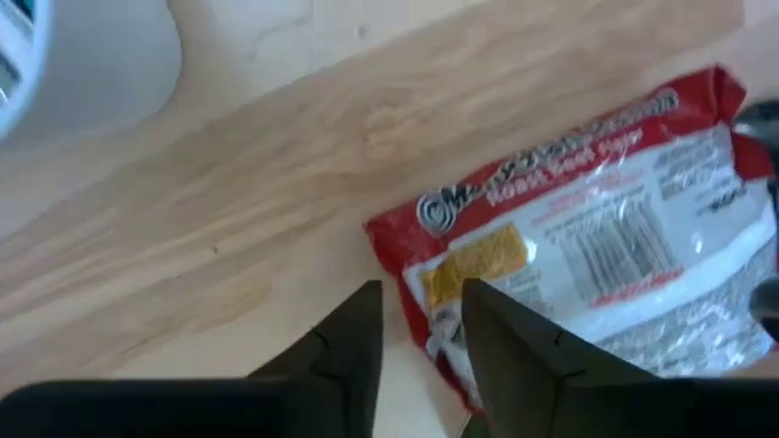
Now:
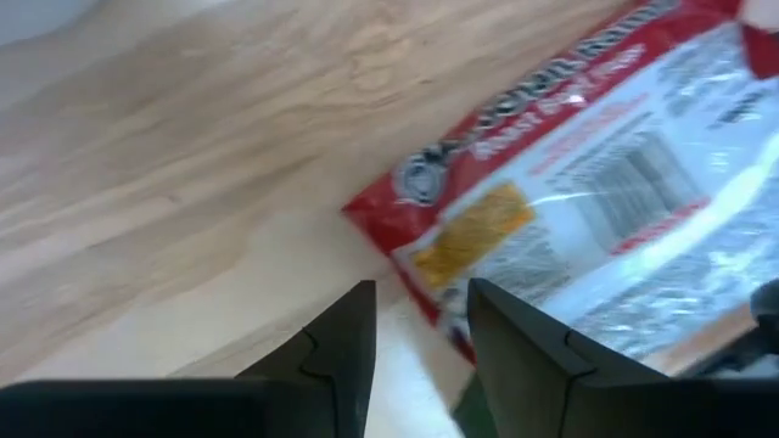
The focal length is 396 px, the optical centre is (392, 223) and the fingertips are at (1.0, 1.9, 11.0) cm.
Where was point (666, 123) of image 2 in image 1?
[651, 200]
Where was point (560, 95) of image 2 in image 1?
[569, 161]
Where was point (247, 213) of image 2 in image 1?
[275, 259]
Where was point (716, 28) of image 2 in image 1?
[710, 129]
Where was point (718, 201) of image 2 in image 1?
[689, 276]
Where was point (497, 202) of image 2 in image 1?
[499, 243]
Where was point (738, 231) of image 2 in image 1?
[706, 306]
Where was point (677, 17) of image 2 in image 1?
[677, 115]
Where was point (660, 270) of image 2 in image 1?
[634, 327]
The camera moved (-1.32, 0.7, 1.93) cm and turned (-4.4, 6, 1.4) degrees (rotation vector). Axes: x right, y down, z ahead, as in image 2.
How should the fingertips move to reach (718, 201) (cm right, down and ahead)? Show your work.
Same point in image 1: (689, 276)
Lens distortion: small
Corrected for the turn = (689, 276) rotated by (4.4, -6, -1.4) degrees = (628, 237)
Parallax in x = 628 - 718 = -90 px
Pixels from centre = 628 - 392 = 236 px
Depth = (focal length * move right - pixels from centre * move ahead) / parallax = (396 * (-1.32) - 236 * 1.93) / (-90) = (-522.72 - 455.48) / (-90) = -978.2 / (-90) = 10.9 cm
Right of the camera = (x - centre x) * depth / focal length = (718 - 392) * 10.9 / 396 = 9.0 cm
Down from the camera = (y - centre y) * depth / focal length = (201 - 223) * 10.9 / 396 = -0.6 cm
Offset = (right, down, depth) - fingertips = (9.0, -0.6, 10.9) - (1.0, 1.9, 11.0) = (8.0, -2.5, -0.1) cm
Would closing now pinch that exact spot? no
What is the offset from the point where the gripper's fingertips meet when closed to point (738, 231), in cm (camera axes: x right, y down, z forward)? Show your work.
Same point in image 1: (706, 306)
Lens distortion: small
Corrected for the turn = (706, 306) rotated by (4.4, -6, -1.4) degrees = (642, 263)
Parallax in x = 642 - 738 = -96 px
Pixels from centre = 642 - 392 = 250 px
Depth = (focal length * move right - pixels from centre * move ahead) / parallax = (396 * (-1.32) - 250 * 1.93) / (-96) = (-522.72 - 482.5) / (-96) = -1005.22 / (-96) = 10.5 cm
Right of the camera = (x - centre x) * depth / focal length = (738 - 392) * 10.5 / 396 = 9.2 cm
Down from the camera = (y - centre y) * depth / focal length = (231 - 223) * 10.5 / 396 = 0.2 cm
Offset = (right, down, depth) - fingertips = (9.2, 0.2, 10.5) - (1.0, 1.9, 11.0) = (8.2, -1.7, -0.5) cm
Would closing now pinch that exact spot? no
